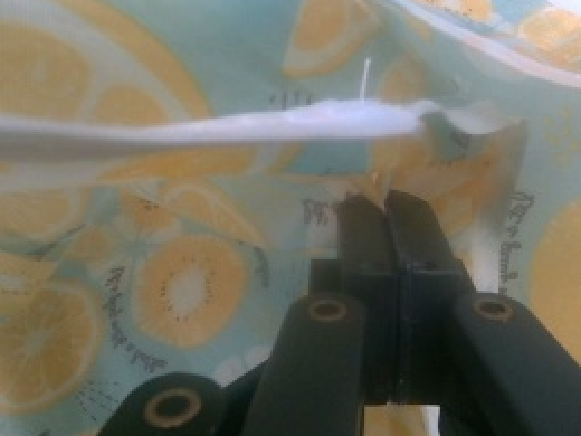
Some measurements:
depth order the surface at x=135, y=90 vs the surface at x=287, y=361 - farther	surface at x=135, y=90
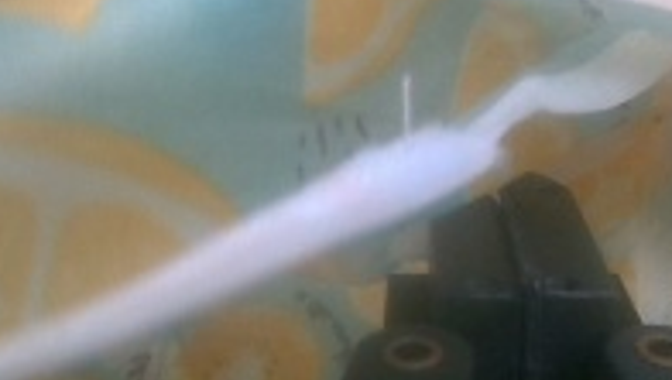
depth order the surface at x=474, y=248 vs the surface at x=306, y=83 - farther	surface at x=306, y=83
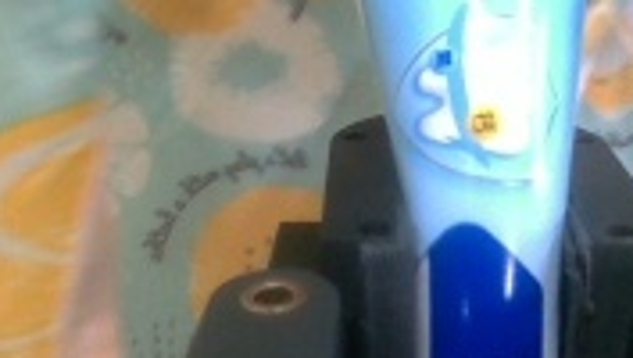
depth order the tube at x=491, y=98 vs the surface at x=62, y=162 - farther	surface at x=62, y=162
